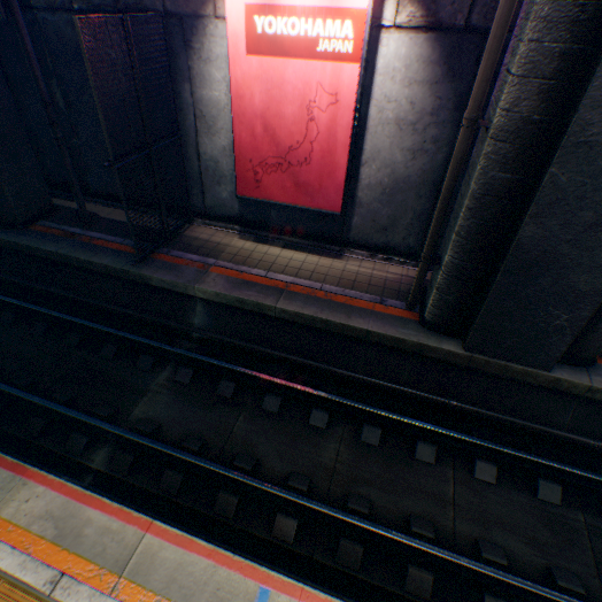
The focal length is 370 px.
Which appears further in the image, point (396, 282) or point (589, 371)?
point (396, 282)

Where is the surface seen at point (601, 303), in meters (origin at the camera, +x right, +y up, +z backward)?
(4.97, -0.04, -6.34)

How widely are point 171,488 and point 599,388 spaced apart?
767 centimetres

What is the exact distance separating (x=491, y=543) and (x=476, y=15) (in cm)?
858

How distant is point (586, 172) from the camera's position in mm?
4946

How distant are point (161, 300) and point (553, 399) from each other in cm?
864

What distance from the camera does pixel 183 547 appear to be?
4.46 m

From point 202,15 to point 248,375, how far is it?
24.7ft

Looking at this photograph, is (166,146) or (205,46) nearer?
(205,46)

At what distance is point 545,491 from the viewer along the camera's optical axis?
6472mm

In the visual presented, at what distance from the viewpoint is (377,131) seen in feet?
25.8

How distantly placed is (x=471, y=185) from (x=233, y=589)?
254 inches

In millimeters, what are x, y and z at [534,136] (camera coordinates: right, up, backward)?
(3205, 2275, -5179)

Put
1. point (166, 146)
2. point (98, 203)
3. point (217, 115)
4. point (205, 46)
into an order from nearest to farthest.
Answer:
point (205, 46) → point (217, 115) → point (166, 146) → point (98, 203)

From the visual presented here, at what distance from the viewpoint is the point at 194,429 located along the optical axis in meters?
6.99

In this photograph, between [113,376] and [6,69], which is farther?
[6,69]

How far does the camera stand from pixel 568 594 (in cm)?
530

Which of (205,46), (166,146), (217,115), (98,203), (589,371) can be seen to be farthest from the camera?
(98,203)

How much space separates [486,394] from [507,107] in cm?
519

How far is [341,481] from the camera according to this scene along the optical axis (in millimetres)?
6426

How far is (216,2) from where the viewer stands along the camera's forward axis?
723cm

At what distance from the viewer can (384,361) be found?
791 centimetres

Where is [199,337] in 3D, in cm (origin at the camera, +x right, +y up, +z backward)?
(-251, -88, -892)
